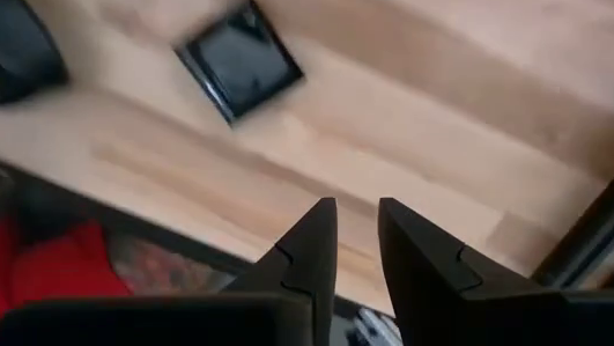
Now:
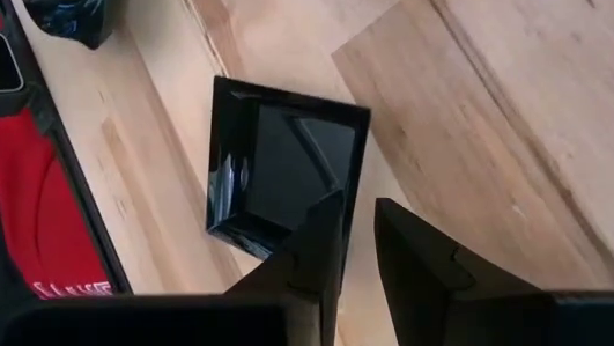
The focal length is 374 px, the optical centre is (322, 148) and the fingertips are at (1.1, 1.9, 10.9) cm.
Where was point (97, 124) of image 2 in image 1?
[87, 154]
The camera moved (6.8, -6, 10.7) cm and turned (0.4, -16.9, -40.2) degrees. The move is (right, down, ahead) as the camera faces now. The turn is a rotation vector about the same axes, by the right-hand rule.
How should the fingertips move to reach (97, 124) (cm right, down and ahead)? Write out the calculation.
In image 1: (87, 154)
Lens distortion: small
Corrected for the turn = (87, 154) rotated by (-0.4, 16.9, 40.2) degrees = (256, 55)
Disparity in x = 256 - 97 = 159 px
Pixels from centre = 256 - 322 = -66 px
Depth = (focal length * move right - pixels from centre * move ahead) / disparity = (374 * 6.8 - (-66) * 10.7) / 159 = (2543.2 - (-706.2)) / 159 = 3249.4 / 159 = 20.4 cm
Right of the camera = (x - centre x) * depth / focal length = (97 - 322) * 20.4 / 374 = -12.3 cm
Down from the camera = (y - centre y) * depth / focal length = (124 - 148) * 20.4 / 374 = -1.3 cm
From the fingertips = (right, down, depth) - fingertips = (-12.3, -1.3, 20.4) - (1.1, 1.9, 10.9) = (-13.4, -3.2, 9.5) cm
Between the fingers? no
